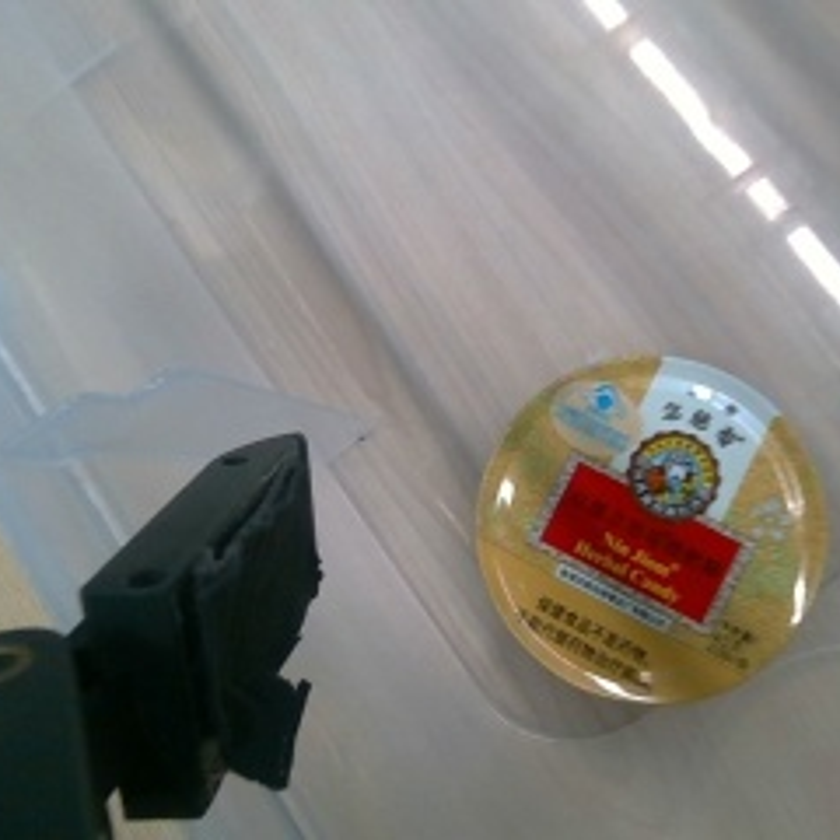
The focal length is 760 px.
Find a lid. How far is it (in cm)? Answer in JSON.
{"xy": [652, 512], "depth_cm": 15.0}
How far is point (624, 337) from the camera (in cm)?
18.0
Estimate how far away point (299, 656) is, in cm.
18.1
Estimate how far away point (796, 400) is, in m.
0.176
